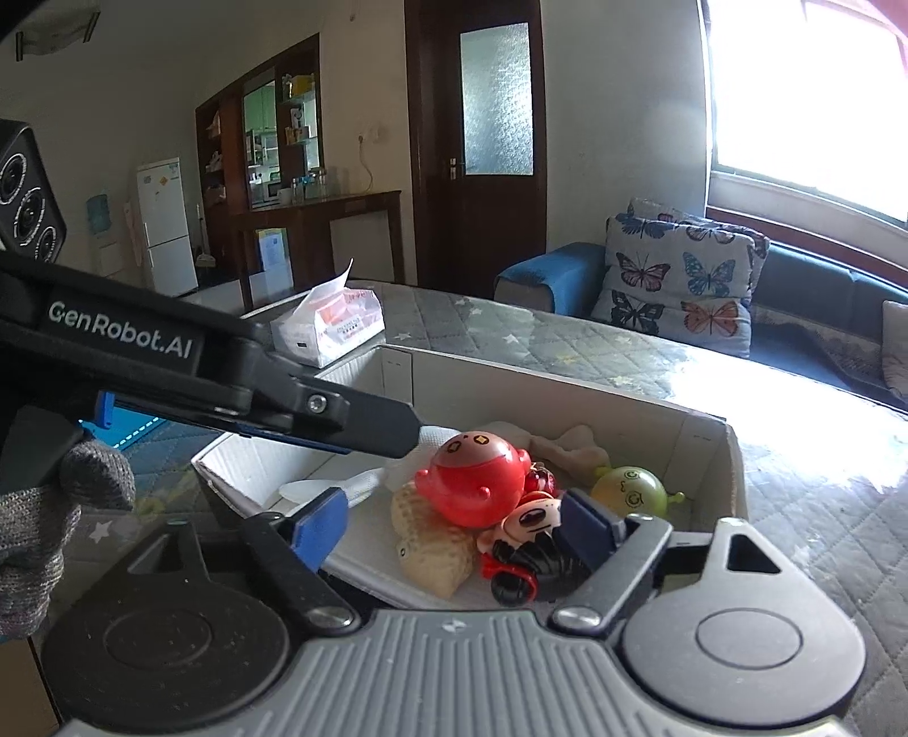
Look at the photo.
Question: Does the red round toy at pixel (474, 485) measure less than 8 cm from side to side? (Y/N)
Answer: Y

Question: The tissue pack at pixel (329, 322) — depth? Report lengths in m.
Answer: 0.473 m

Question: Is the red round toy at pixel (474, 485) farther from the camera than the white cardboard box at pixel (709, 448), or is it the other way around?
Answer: The white cardboard box

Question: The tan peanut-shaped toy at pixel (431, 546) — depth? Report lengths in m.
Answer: 0.205 m

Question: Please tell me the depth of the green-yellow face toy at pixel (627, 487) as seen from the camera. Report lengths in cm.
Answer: 21.4 cm

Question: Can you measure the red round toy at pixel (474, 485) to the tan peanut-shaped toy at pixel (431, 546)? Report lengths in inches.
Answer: 1.7 in

